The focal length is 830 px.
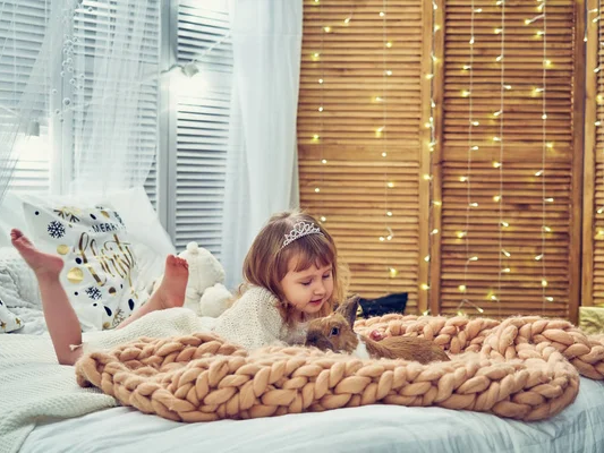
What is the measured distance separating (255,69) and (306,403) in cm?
273

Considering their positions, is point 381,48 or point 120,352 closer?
point 120,352

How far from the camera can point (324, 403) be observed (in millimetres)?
1197

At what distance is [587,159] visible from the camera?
401 cm

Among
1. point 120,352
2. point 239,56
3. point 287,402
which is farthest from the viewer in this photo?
point 239,56

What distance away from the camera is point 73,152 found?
282 centimetres

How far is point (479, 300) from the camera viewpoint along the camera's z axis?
4.10 m

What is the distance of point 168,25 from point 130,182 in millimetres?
997

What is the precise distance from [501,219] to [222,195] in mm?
1382

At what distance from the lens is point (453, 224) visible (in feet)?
13.5

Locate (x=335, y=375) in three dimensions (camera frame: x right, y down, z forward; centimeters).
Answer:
(5, 22, 120)

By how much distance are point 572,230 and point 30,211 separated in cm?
264

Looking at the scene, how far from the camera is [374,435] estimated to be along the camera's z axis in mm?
1114

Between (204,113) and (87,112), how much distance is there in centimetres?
119

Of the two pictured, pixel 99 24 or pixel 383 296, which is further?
pixel 383 296

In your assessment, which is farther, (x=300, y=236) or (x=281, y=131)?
(x=281, y=131)

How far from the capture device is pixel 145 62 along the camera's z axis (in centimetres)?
288

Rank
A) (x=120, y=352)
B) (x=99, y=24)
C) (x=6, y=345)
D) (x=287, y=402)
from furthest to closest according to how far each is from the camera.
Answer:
1. (x=99, y=24)
2. (x=6, y=345)
3. (x=120, y=352)
4. (x=287, y=402)

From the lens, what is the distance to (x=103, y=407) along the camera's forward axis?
1283 millimetres

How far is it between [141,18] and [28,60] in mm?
807

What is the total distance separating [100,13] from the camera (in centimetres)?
255

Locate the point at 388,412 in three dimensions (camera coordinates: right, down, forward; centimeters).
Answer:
(12, 26, 117)

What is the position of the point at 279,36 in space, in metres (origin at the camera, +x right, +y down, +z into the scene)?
(-0.10, -0.87, 3.79)
